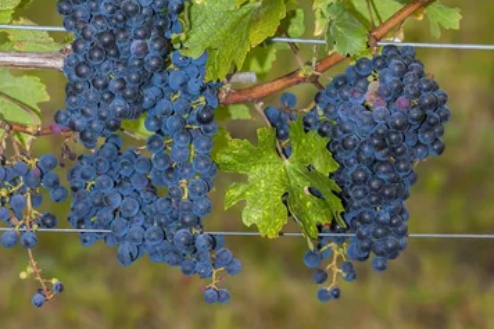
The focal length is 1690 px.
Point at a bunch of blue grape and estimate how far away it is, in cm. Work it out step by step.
Position in the image: (369, 156)
Edge pixels: (336, 297), (392, 45)
Size in the image = √((392 − 336)² + (297 − 45)²) = 258 px
True size ≈ 19.2 cm
Depth = focal length × true size / size in the image = 1690 × 19.2 / 258 = 125.8 cm
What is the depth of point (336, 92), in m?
1.25
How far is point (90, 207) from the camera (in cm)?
128.5
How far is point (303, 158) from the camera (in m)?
1.24
